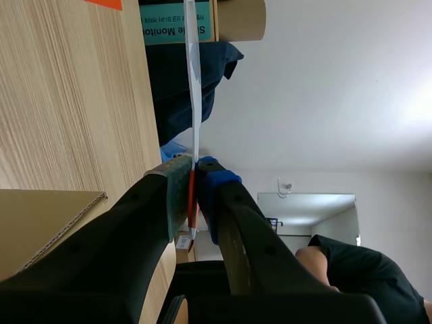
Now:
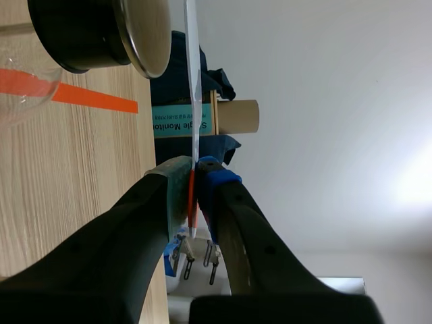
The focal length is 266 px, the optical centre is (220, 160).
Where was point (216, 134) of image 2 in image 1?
[216, 41]
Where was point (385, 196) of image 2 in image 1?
[389, 117]
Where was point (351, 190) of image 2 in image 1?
[356, 110]
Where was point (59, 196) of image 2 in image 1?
[34, 105]
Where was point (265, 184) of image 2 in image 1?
[267, 104]
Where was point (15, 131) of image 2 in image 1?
out of view
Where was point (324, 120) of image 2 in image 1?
[337, 30]
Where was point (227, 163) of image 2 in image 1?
[228, 78]
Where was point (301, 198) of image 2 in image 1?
[303, 118]
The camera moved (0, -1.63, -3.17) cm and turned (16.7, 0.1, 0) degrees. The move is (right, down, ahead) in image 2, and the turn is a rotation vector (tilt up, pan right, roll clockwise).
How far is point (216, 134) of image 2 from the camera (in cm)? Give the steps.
Same point in image 1: (216, 41)
Lens distortion: small
With the camera's turn undone = (216, 41) rotated by (-16.7, -0.1, 0) degrees = (216, 125)
Shift in y = 125 - 134 = -9 px, too small to triangulate
Depth by eye ≈ 57.4 cm
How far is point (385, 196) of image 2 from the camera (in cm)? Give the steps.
Same point in image 1: (389, 117)
Lens distortion: small
With the camera's turn undone = (389, 117) rotated by (-16.7, -0.1, 0) degrees = (388, 195)
Shift in x = 388 - 385 = 3 px, too small to triangulate
Depth by eye ≈ 152.6 cm
